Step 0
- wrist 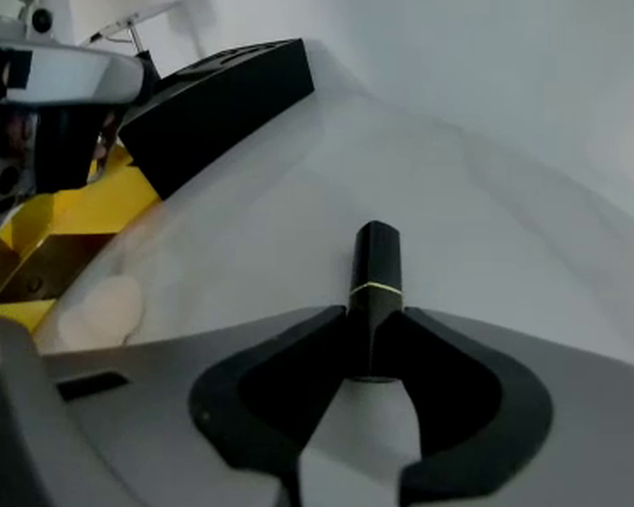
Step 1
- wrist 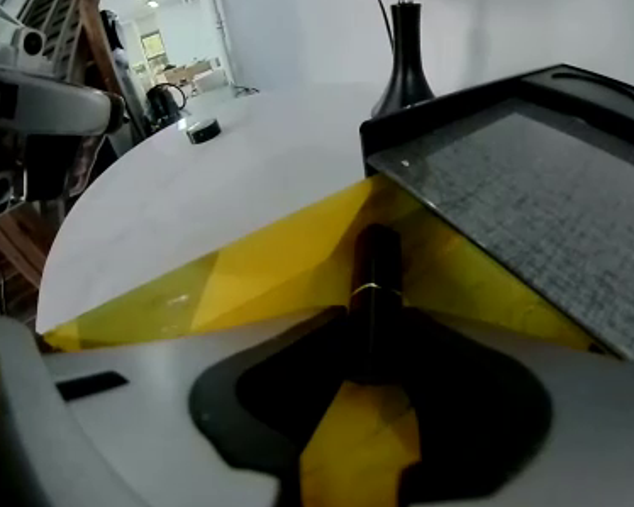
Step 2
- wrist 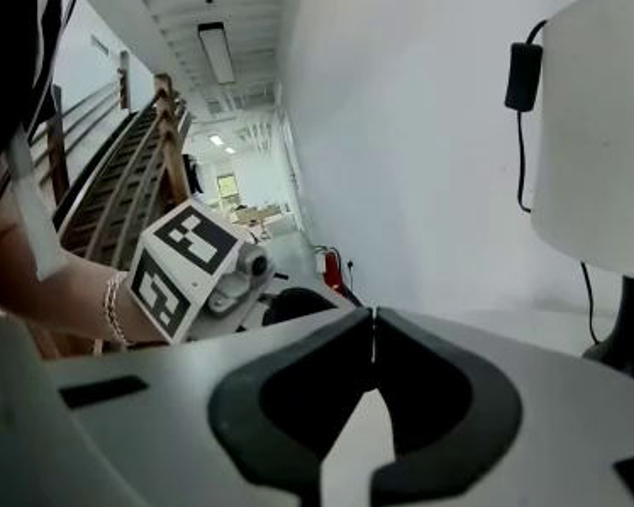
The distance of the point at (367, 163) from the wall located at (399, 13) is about 576 mm.
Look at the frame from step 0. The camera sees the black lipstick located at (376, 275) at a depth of 116 mm.
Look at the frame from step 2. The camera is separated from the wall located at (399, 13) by 417 mm.
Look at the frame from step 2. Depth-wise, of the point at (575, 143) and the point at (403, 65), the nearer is the point at (575, 143).
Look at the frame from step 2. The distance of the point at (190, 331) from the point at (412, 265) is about 786 mm.
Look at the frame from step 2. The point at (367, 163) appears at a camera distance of 945 mm.
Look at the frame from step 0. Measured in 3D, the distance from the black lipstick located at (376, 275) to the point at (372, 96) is 289 mm.
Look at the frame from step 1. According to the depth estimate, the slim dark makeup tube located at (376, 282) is 116 mm from the camera.
